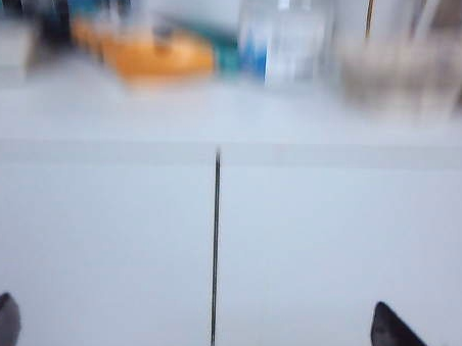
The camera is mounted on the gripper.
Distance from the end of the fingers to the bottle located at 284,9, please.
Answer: 32 cm
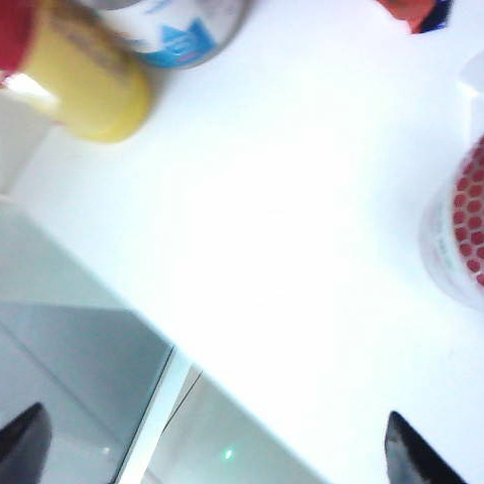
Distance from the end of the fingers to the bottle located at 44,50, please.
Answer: 20 cm
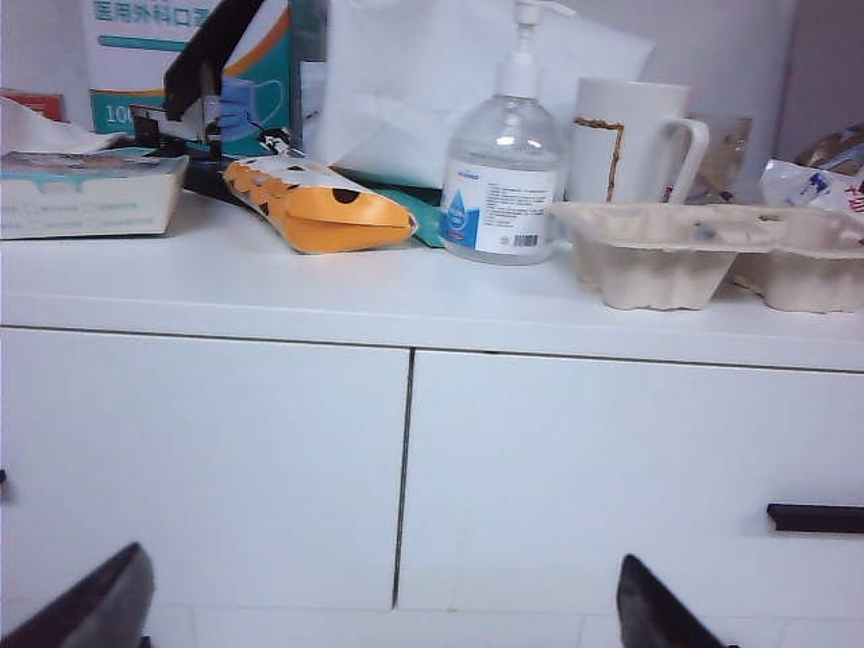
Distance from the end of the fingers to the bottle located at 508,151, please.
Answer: 34 cm
